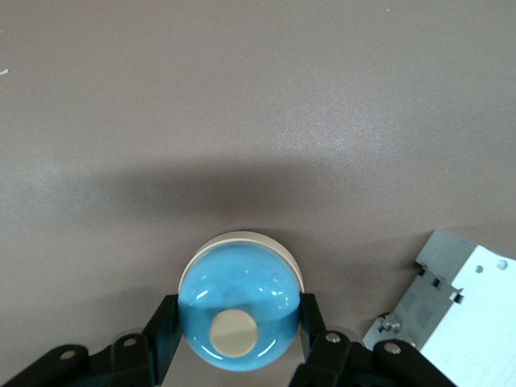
Depth estimate for the blue bell at x=238, y=310, please.
Approximately 126 millimetres.

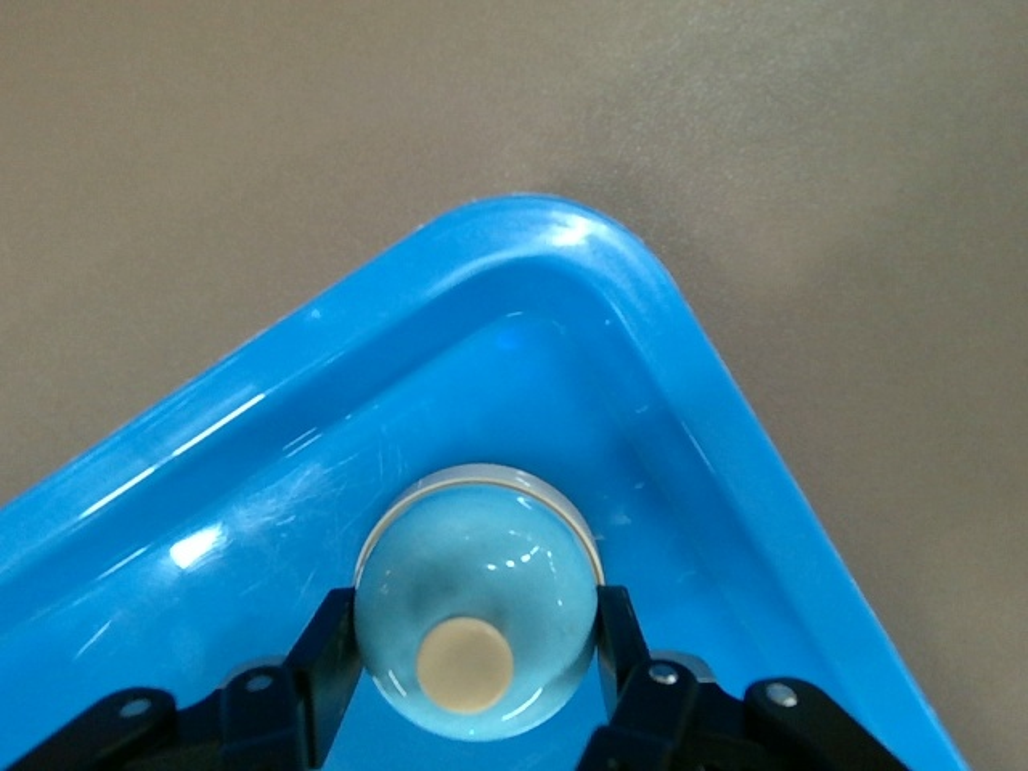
Depth estimate for the light blue domed bell at x=473, y=601, please.
Approximately 130 millimetres.

